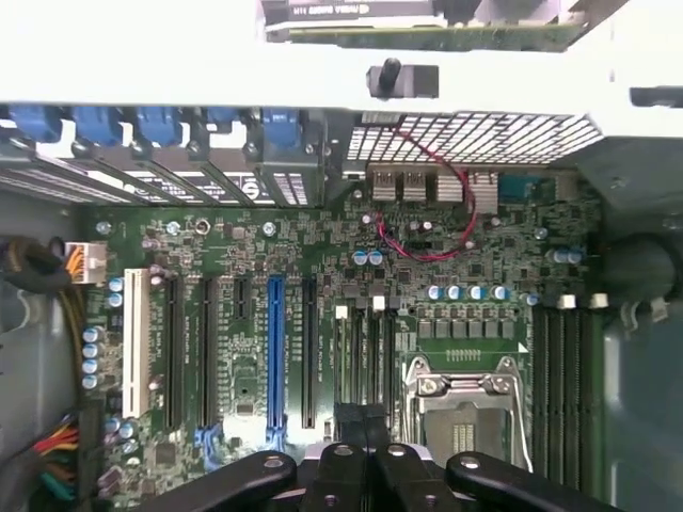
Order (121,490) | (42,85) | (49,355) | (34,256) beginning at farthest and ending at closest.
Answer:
(121,490)
(49,355)
(34,256)
(42,85)

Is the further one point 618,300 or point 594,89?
point 618,300

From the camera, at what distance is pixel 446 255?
0.26 metres

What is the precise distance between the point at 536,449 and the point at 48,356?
0.29 m

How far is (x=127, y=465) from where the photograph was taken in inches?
9.90

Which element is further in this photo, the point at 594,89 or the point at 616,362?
the point at 616,362

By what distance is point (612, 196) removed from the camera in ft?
0.70

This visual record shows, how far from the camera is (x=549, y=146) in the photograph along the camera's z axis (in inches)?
7.69

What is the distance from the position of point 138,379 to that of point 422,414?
6.66 inches

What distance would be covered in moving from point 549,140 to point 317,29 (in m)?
0.12

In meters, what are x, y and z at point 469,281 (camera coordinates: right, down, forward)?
(0.080, 0.013, 0.263)

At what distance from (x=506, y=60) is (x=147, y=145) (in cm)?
11.9

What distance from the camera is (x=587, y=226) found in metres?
0.27

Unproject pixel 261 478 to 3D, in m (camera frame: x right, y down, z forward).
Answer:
(-0.016, 0.045, 0.085)

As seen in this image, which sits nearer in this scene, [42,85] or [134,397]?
[42,85]

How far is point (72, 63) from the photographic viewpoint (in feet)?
0.35

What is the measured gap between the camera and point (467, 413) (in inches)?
10.17

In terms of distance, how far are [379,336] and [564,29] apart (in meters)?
0.19

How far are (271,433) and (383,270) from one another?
0.12 metres

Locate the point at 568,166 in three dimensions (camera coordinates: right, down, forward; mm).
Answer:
(126, -52, 231)

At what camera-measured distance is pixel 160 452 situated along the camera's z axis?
25.2 centimetres

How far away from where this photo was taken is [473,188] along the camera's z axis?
23.4 centimetres

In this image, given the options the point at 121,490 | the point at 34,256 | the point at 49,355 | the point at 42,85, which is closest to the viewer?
the point at 42,85
